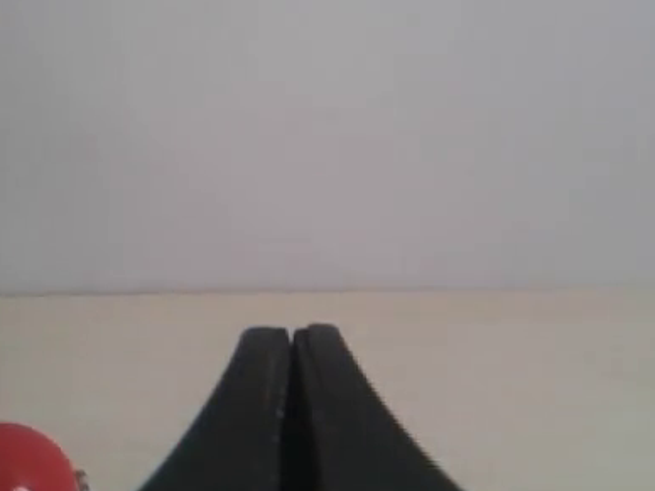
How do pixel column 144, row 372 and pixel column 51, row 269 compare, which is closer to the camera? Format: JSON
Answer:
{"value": "pixel column 144, row 372"}
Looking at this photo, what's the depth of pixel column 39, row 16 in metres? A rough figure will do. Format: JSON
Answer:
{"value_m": 0.62}
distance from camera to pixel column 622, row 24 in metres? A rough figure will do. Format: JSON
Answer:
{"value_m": 0.62}
